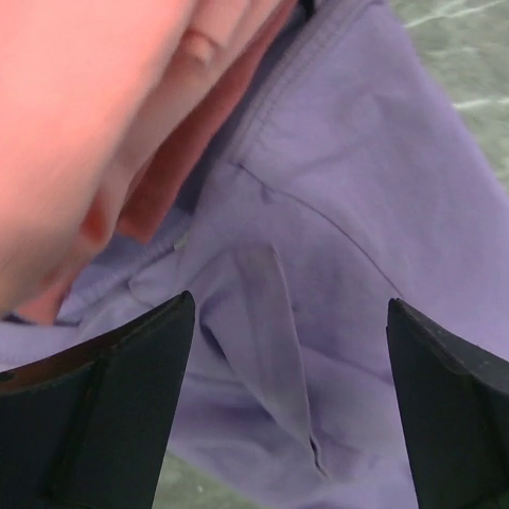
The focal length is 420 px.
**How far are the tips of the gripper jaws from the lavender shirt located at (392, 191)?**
Roughly 99 mm.

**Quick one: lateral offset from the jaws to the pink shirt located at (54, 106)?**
35 mm left.

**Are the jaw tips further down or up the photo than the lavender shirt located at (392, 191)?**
Down.

